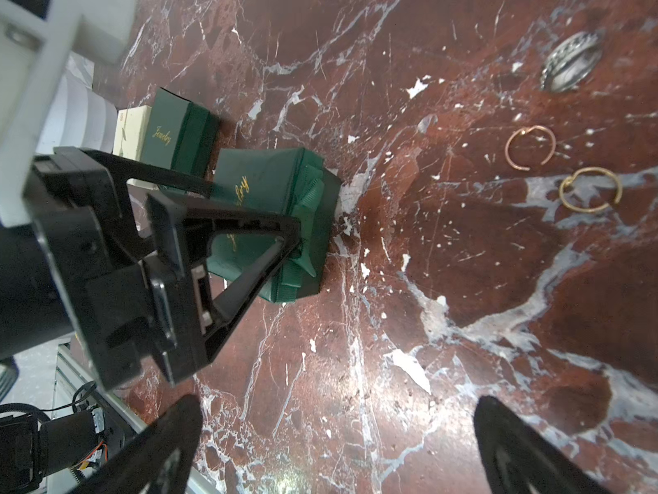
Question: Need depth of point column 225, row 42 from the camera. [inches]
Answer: ~11.9 inches

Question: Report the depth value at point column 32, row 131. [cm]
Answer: ~9.0 centimeters

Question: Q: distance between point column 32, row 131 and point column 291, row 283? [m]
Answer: ~0.124 meters

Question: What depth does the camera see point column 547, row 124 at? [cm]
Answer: ~13.2 centimeters

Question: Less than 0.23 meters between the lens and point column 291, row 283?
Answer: yep

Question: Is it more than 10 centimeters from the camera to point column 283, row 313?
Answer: yep

